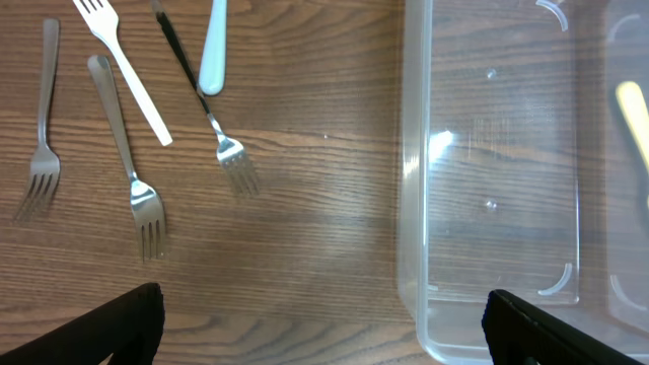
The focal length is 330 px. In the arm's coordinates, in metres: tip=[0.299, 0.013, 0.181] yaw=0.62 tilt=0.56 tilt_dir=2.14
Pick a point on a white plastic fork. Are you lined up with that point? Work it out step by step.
White plastic fork: at (106, 26)
Where the gripper would land: (317, 246)
Offset right in the image ≈ -0.190 m
Offset up in the image ≈ 0.195 m
Image right, in the arm's axes = (cos(yaw), sin(yaw)) = (cos(0.62), sin(0.62)) = (0.814, 0.581)
Image up, in the arm's axes = (-sin(yaw), cos(yaw)) = (-0.581, 0.814)
Move = offset right · image right + offset up · image up = -0.190 · (0.814, 0.581) + 0.195 · (-0.581, 0.814) = (-0.268, 0.048) m
Target = tip + move = (0.299, 0.013) + (-0.268, 0.048) = (0.031, 0.061) m
Distance to move = √((-0.268)² + 0.048²) = 0.272 m
Lined up (within 0.02 m)? 0.272 ≥ 0.02, so no
